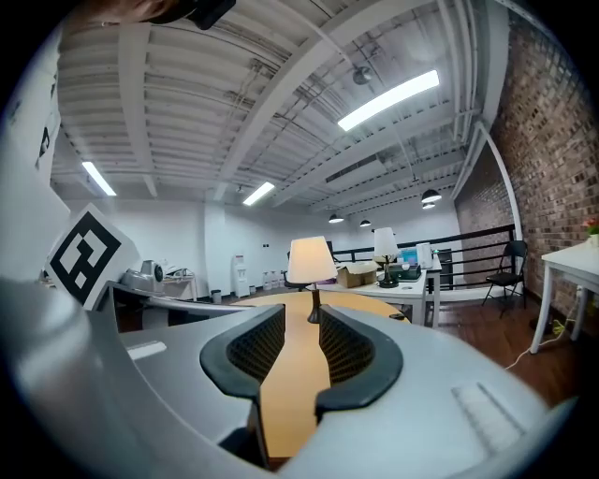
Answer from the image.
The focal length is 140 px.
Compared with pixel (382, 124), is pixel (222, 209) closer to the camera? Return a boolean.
false
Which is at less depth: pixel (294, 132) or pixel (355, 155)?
pixel (294, 132)
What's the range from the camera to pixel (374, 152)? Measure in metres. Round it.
2.1
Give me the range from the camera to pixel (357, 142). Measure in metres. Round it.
2.3
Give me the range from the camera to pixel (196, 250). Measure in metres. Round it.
3.1
